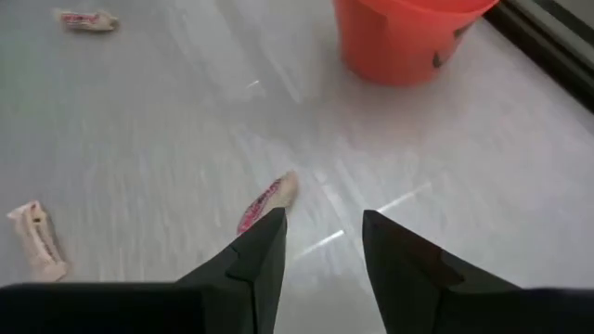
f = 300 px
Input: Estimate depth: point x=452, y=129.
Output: about 26.0 cm
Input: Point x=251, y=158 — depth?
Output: about 27.4 cm
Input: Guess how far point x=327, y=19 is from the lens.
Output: about 32.5 cm
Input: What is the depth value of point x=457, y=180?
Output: about 24.3 cm
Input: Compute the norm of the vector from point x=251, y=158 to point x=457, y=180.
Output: about 17.4 cm
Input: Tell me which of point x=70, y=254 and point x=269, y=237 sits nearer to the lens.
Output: point x=269, y=237
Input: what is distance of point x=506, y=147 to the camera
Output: about 24.9 cm
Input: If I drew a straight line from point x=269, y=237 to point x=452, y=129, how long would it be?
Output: about 23.6 cm
